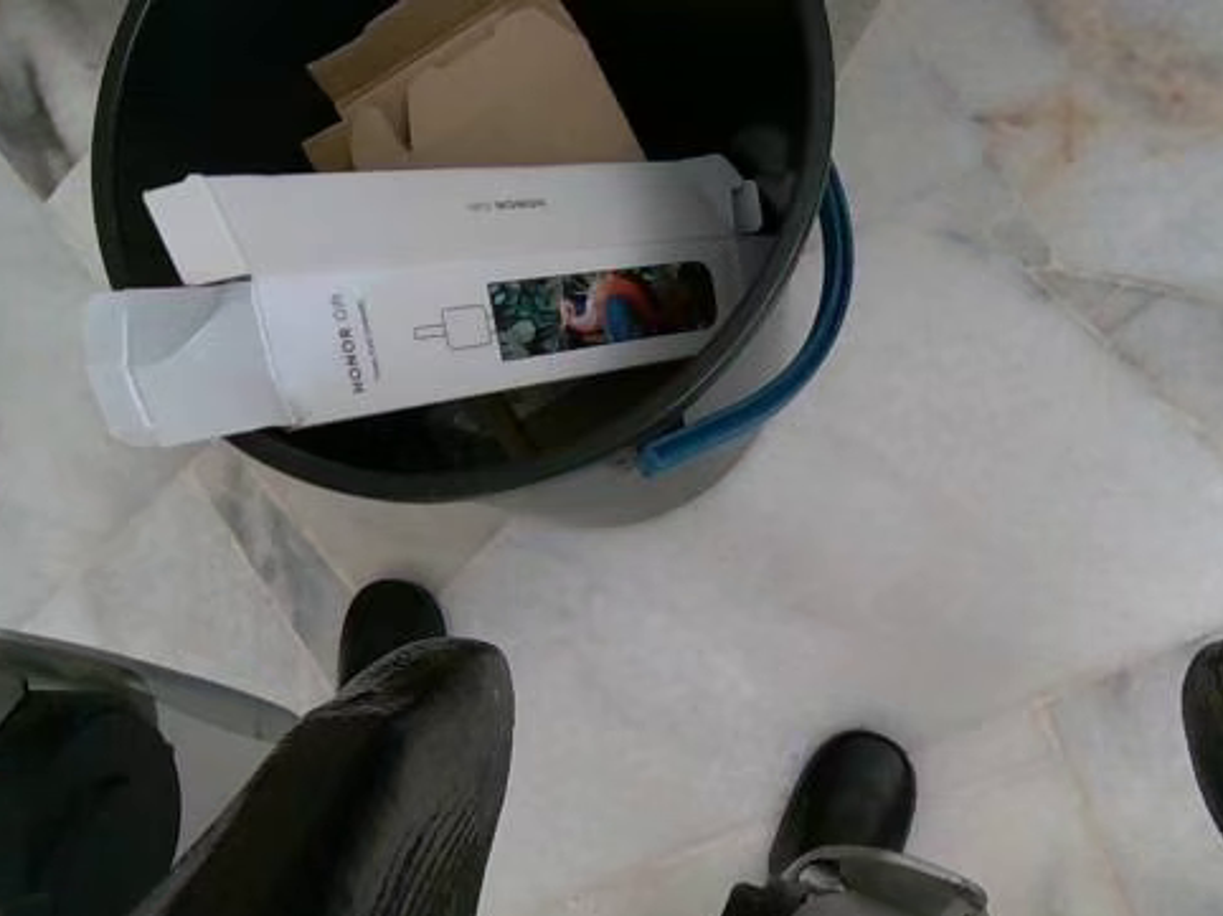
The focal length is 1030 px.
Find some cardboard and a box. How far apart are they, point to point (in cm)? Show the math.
Cardboard: at (478, 74), depth ~ 47.2 cm
Box: at (432, 293), depth ~ 43.0 cm
Difference in the image plane ~ 11.5 cm
Depth difference = 47.2 - 43.0 = 4.2 cm
Distance = sqrt(difference in the image plane**2 + depth difference**2) = sqrt(11.5**2 + 4.2**2) = 12.2 cm
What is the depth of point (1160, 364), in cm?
60.2
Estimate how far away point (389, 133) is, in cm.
48.4
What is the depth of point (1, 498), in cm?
71.7
